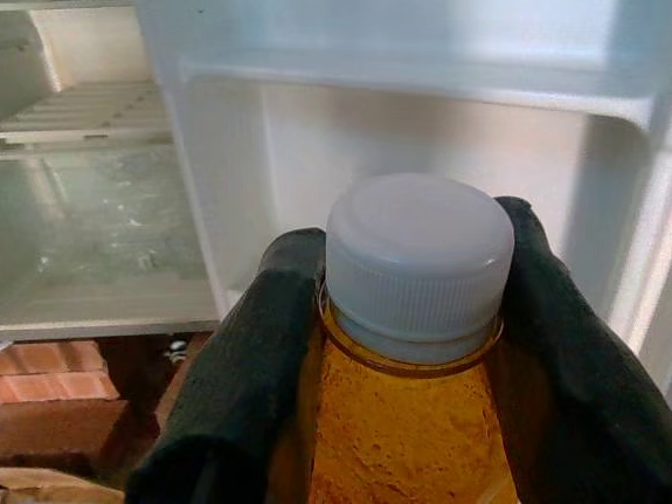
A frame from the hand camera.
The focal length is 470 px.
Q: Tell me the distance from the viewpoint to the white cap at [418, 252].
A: The range from the camera to the white cap at [418, 252] is 6.3 centimetres.
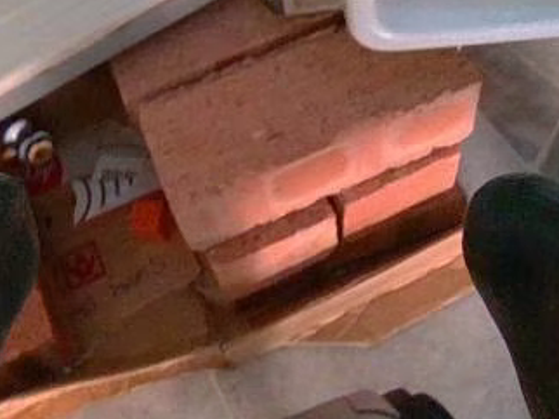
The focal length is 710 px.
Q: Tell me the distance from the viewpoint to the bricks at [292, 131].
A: The range from the camera to the bricks at [292, 131] is 41.3 centimetres.
